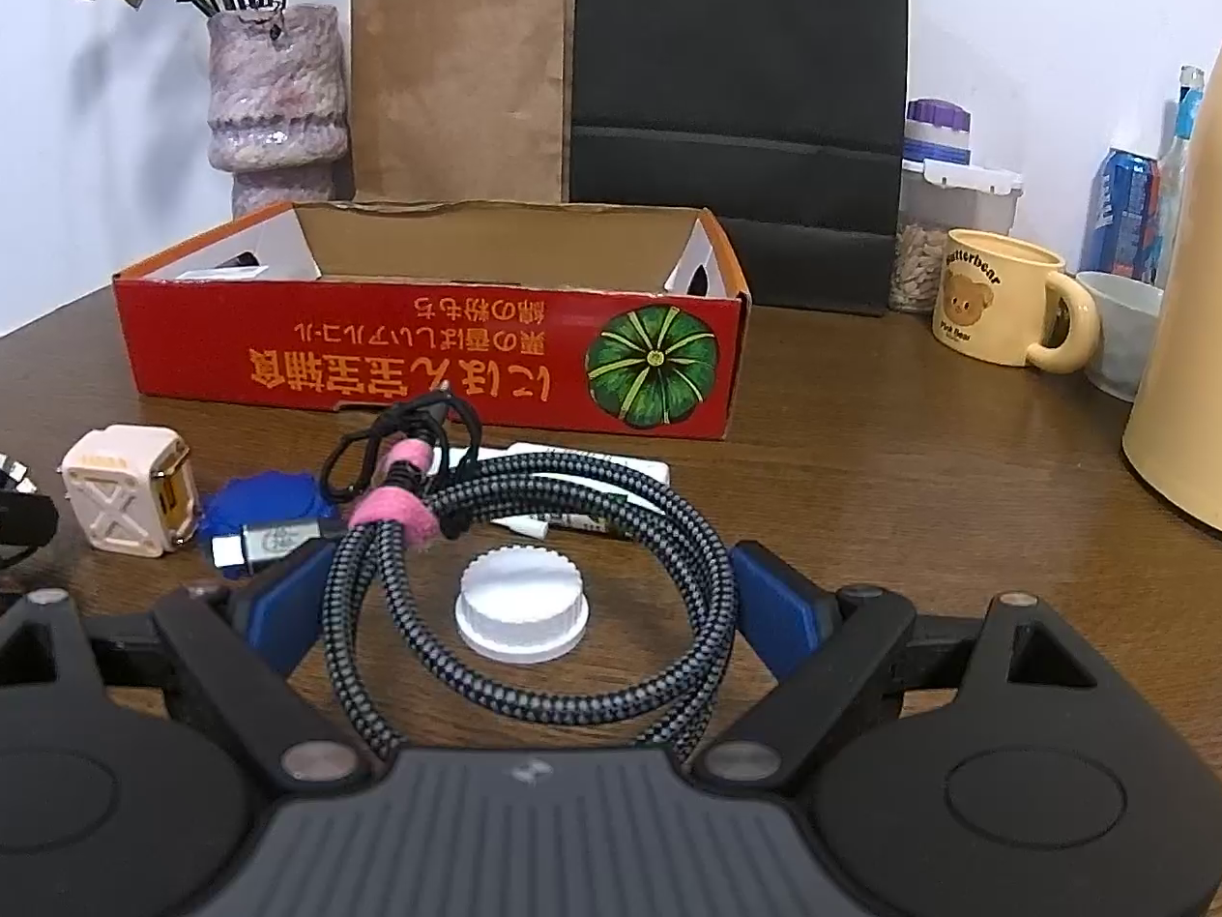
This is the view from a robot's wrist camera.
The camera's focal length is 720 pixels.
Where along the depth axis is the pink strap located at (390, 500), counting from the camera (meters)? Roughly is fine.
It's 0.15 m away.

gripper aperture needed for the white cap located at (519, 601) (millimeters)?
Approximately 40 mm.

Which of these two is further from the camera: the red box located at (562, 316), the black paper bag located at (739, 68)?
The black paper bag is the farther one.

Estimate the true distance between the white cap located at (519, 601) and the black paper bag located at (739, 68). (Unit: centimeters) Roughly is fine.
They're about 43 cm apart.

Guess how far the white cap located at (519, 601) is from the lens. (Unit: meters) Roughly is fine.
Around 0.21 m.

